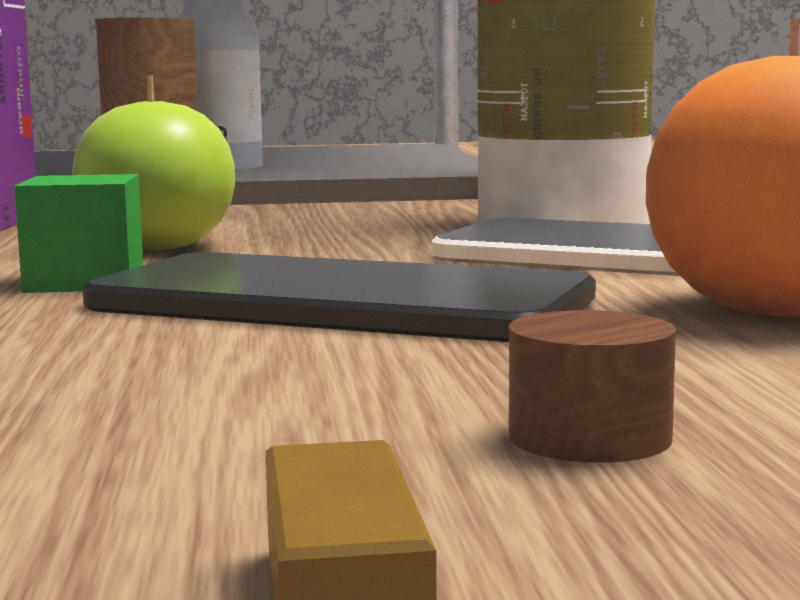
<question>Would the cylinder near x=591, y=385 go between two walls 56 millimetres apart? (Y/N)</question>
<answer>Y</answer>
